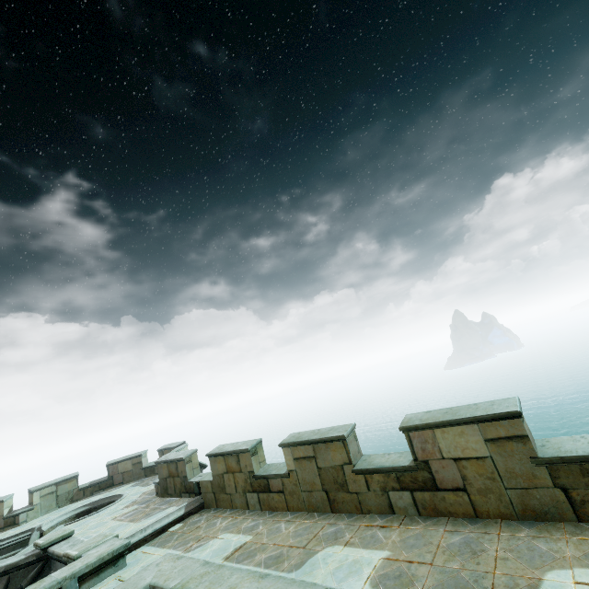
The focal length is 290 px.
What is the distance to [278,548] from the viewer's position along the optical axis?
6.63 meters

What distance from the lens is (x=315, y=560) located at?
5.82m

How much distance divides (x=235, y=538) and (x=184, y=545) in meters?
1.66

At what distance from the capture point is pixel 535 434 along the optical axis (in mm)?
64375

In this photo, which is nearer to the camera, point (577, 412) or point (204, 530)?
point (204, 530)

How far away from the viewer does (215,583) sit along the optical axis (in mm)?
4945

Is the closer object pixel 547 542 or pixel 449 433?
pixel 547 542

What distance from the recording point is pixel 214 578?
511 centimetres

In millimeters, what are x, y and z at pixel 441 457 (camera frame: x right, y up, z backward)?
(3039, -3382, -6098)

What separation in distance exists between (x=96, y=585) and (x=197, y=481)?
3947 millimetres

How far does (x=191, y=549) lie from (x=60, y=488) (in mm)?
14830

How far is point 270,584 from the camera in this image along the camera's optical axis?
4523 millimetres

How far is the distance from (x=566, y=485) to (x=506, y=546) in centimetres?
143

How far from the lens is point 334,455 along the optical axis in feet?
25.0

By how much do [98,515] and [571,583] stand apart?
1601 cm

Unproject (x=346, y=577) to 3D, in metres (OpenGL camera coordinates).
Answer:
(0.90, -4.88, -5.08)

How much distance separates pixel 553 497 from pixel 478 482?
111 cm

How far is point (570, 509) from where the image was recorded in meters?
4.88

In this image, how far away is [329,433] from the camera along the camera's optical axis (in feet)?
26.0

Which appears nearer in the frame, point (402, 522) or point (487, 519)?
point (487, 519)

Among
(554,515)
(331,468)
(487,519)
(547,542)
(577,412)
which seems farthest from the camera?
(577,412)

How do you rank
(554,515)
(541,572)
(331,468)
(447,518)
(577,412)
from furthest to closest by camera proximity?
1. (577,412)
2. (331,468)
3. (447,518)
4. (554,515)
5. (541,572)

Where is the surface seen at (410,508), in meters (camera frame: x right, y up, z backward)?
(2.53, -4.65, -6.41)
